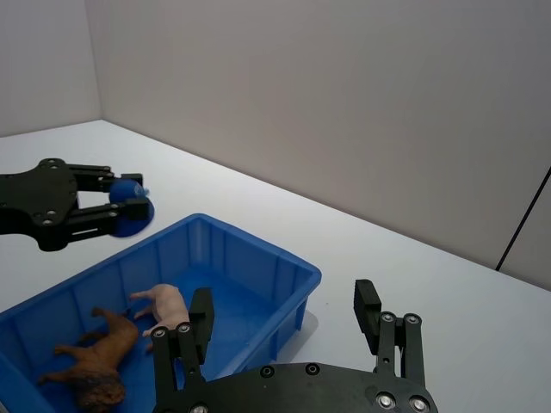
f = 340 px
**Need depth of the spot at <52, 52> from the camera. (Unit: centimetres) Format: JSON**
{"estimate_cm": 73.8}

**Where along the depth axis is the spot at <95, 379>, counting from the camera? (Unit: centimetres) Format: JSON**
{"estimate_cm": 25.0}

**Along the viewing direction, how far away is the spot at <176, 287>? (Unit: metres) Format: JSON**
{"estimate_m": 0.359}

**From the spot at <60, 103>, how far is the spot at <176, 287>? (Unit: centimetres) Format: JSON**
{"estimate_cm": 68.2}

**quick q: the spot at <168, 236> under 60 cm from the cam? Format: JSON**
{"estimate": true}

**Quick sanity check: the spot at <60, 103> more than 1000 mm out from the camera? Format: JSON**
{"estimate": false}

